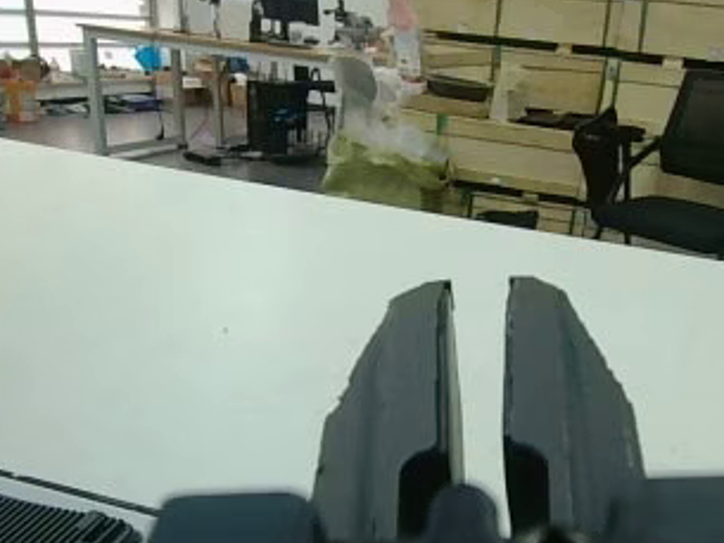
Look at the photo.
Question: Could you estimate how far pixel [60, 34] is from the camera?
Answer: 209.7 inches

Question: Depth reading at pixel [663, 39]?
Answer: 101.9 inches

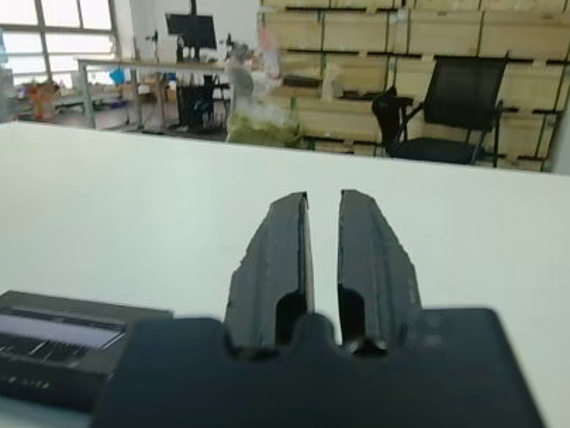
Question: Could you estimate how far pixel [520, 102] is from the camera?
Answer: 95.5 inches

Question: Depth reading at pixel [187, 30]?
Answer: 154.5 inches

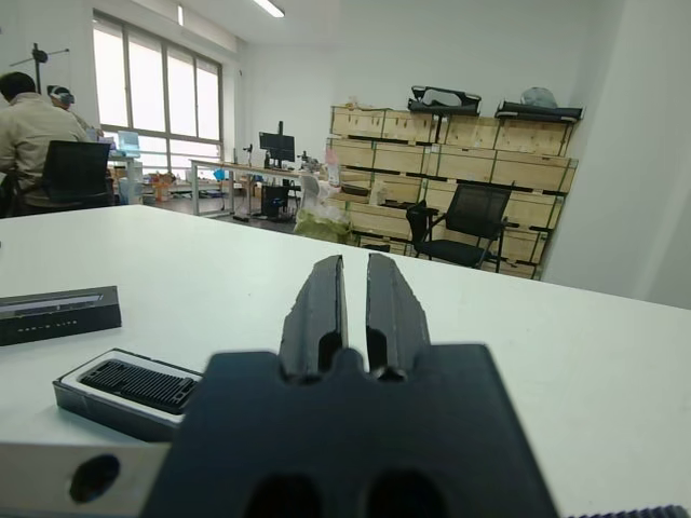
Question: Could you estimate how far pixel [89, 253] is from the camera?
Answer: 20.2 inches

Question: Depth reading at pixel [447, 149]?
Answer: 106.0 inches

